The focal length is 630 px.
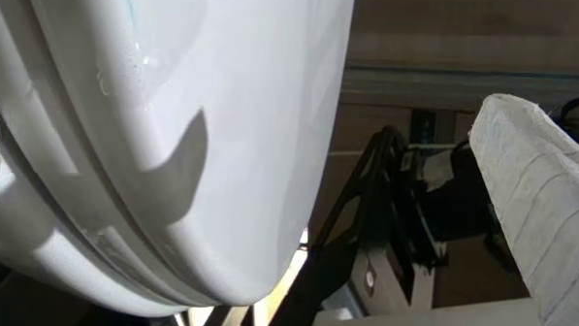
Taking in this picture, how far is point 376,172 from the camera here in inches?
22.90

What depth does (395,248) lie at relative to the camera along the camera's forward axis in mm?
594

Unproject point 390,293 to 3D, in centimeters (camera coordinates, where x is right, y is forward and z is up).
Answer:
(8.1, 55.0, -10.9)

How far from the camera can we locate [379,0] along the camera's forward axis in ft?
5.379

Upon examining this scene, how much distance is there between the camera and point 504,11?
1575mm

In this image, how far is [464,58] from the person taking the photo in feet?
3.926

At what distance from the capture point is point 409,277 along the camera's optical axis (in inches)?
23.94

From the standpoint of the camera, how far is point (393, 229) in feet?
1.935

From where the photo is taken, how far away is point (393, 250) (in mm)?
587

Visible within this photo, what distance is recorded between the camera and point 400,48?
1221 mm
